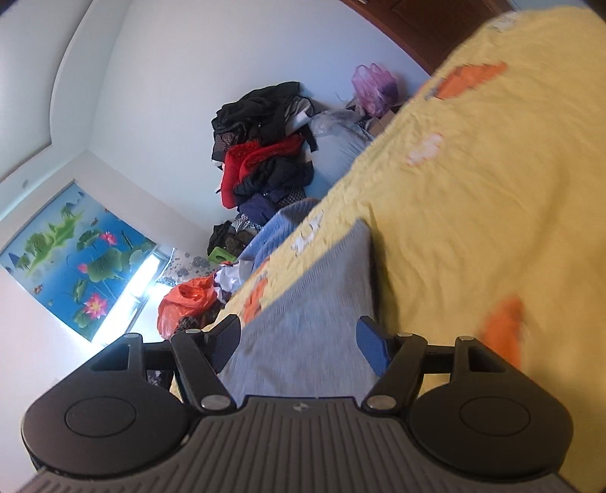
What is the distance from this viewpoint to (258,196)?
168.0cm

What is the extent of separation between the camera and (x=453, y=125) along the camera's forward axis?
0.949ft

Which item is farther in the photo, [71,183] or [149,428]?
[71,183]

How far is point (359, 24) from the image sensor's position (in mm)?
1496

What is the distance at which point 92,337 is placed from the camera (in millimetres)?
1792

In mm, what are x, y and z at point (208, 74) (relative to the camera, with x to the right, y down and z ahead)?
(-755, -1484, 1910)

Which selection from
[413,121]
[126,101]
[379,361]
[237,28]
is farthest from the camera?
[126,101]

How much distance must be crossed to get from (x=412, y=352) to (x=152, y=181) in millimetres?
3254

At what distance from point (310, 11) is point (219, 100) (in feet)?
3.482

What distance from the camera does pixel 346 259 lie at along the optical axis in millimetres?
335

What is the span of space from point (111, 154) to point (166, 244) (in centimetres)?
131.4

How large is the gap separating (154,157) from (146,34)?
1309 mm

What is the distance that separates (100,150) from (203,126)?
1514mm

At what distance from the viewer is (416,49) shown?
4.879ft

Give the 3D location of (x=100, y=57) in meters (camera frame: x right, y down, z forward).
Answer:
(-1.929, -1.911, 1.705)

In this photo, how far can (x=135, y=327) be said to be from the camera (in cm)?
210.4

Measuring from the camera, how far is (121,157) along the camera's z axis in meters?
2.591

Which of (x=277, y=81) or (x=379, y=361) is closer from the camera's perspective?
(x=379, y=361)

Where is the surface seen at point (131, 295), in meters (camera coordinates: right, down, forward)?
(-1.525, 0.383, 2.220)

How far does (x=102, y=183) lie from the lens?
2.542 metres

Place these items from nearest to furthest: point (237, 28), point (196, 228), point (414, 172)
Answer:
point (414, 172) → point (237, 28) → point (196, 228)

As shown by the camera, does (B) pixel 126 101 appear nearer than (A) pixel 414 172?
No

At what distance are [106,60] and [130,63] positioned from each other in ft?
1.188
